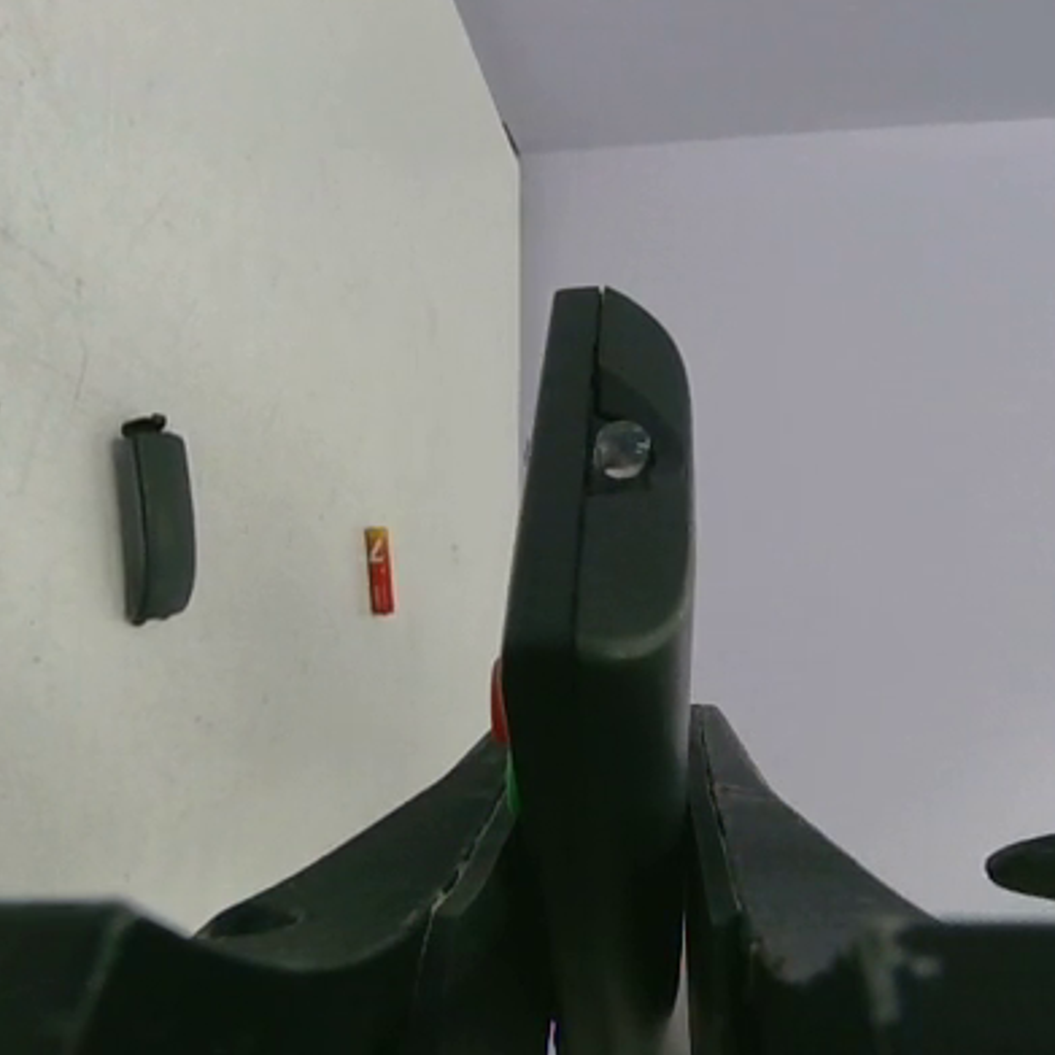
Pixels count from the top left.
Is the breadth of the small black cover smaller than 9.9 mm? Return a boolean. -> False
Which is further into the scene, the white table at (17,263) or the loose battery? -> loose battery
